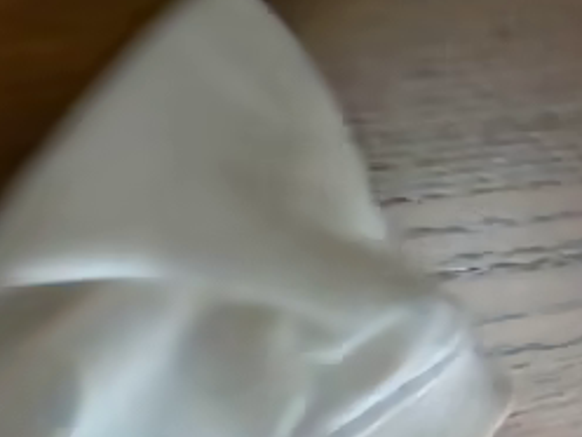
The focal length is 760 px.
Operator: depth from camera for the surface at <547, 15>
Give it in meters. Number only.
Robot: 0.142
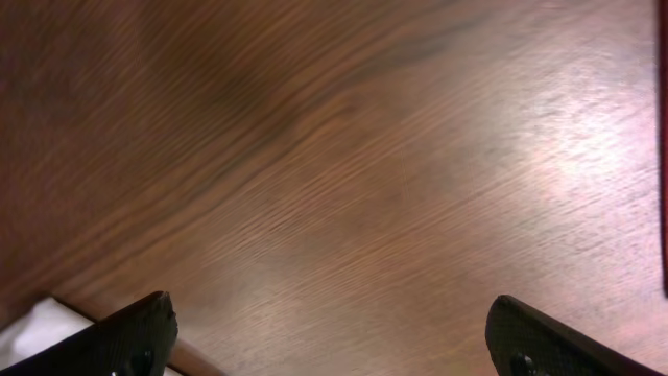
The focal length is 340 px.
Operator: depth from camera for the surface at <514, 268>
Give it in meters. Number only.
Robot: 0.197
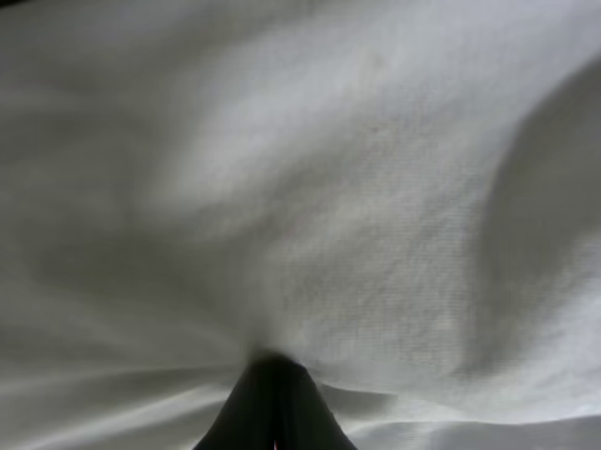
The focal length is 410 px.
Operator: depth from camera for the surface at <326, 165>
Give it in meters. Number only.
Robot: 0.081
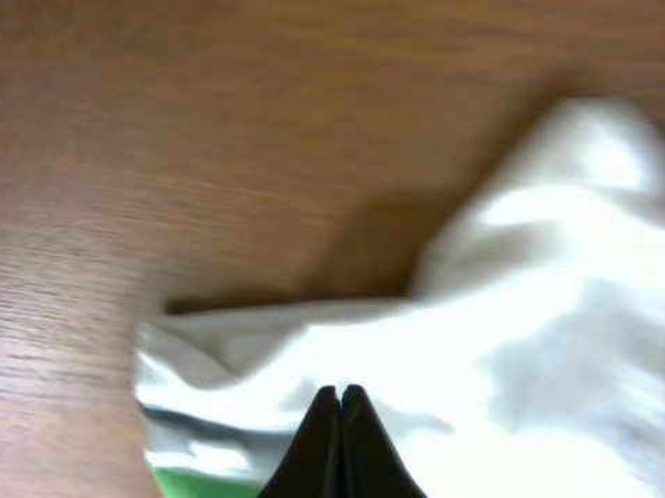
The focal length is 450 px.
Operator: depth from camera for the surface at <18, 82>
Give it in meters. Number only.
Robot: 0.159
